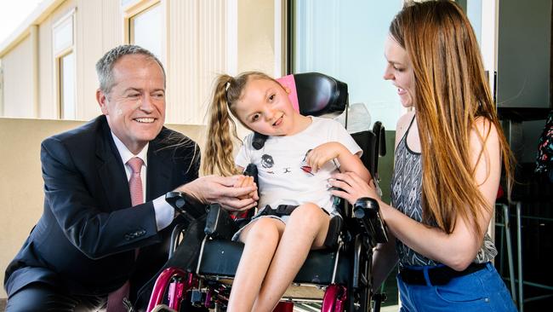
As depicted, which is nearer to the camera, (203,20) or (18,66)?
(203,20)

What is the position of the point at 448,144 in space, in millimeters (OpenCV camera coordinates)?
(370, -25, 1173)

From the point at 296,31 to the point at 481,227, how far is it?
2698mm

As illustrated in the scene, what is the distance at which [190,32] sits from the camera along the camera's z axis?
434 centimetres

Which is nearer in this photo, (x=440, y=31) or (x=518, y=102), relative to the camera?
(x=440, y=31)

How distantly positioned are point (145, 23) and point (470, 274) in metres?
4.88

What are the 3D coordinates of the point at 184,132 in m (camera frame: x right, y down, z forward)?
(-0.56, -0.14, 3.31)

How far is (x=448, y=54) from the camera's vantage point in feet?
3.94

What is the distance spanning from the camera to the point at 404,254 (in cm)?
136

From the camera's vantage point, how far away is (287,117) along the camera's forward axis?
1.71 metres

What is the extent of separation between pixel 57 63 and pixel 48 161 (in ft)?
25.1

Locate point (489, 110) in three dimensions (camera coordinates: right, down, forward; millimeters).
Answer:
(483, -103, 1235)

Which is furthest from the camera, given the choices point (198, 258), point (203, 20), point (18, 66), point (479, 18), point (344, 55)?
point (18, 66)

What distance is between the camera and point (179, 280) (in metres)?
1.33

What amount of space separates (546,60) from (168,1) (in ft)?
9.83

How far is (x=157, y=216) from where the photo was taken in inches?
60.0

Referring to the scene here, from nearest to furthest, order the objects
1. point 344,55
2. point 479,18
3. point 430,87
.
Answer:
point 430,87
point 479,18
point 344,55

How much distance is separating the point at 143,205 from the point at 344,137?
2.10 ft

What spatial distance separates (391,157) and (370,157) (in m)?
1.08

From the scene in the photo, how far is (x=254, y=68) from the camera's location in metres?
3.68

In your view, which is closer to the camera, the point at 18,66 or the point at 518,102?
the point at 518,102

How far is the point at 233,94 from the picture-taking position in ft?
5.75

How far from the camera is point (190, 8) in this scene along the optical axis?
14.0 feet
